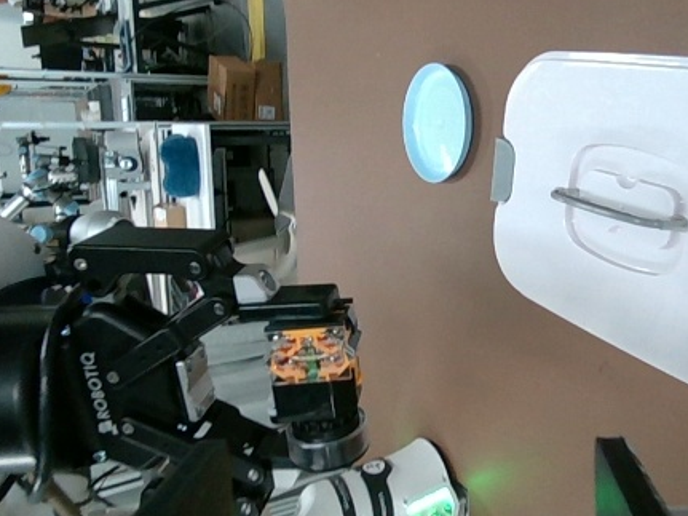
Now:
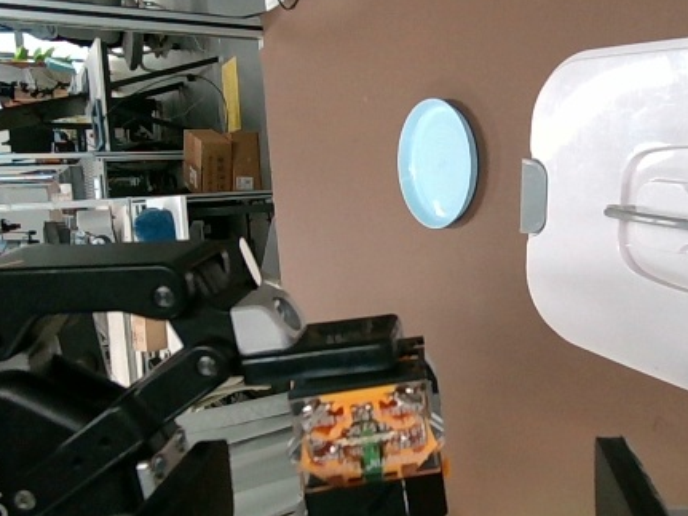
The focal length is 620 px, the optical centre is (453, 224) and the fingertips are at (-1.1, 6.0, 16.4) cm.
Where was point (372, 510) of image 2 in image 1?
[311, 398]
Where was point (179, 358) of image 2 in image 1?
[202, 303]
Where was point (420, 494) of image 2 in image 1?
[339, 391]
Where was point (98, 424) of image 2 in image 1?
[155, 338]
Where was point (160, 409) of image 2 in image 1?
[190, 332]
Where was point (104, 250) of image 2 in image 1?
[159, 235]
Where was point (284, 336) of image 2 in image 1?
[265, 294]
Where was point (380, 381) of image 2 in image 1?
[318, 324]
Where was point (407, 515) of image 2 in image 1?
[332, 402]
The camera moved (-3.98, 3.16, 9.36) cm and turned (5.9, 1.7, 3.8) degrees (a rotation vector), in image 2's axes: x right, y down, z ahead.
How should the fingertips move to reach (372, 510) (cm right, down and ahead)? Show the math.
In image 1: (311, 398)
Lens distortion: small
With the camera's turn undone = (311, 398) rotated by (-5.9, -1.7, -3.8) degrees = (301, 481)
Disparity in x = 301 - 372 = -71 px
Pixels from centre = 301 - 453 = -152 px
Depth = (focal length * move right - pixels from centre * move ahead) / disparity = (620 * (-3.98) - (-152) * 9.36) / (-71) = (-2467.6 - (-1422.72)) / (-71) = -1044.88 / (-71) = 14.7 cm
Right of the camera = (x - centre x) * depth / focal length = (372 - 453) * 14.7 / 620 = -1.9 cm
Down from the camera = (y - centre y) * depth / focal length = (510 - 224) * 14.7 / 620 = 6.8 cm
Offset = (right, down, depth) - fingertips = (-1.9, 6.8, 14.7) - (-1.1, 6.0, 16.4) = (-0.8, 0.8, -1.7) cm
Between the fingers? yes
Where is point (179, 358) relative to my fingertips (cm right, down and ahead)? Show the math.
In image 1: (202, 303)
Lens distortion: small
With the camera's turn undone = (202, 303) rotated by (-5.9, -1.7, -3.8) degrees = (183, 388)
Disparity in y = 388 - 358 = 30 px
Pixels from centre = 388 - 224 = 164 px
Depth = (focal length * move down - pixels from centre * move ahead) / disparity = (620 * 3.16 - 164 * 9.36) / 30 = (1959.2 - 1535.04) / 30 = 424.16 / 30 = 14.1 cm
Right of the camera = (x - centre x) * depth / focal length = (179 - 453) * 14.1 / 620 = -6.2 cm
Down from the camera = (y - centre y) * depth / focal length = (358 - 224) * 14.1 / 620 = 3.0 cm
Offset = (right, down, depth) - fingertips = (-6.2, 3.0, 14.1) - (-1.1, 6.0, 16.4) = (-5.1, -3.0, -2.3) cm
Between the fingers? no
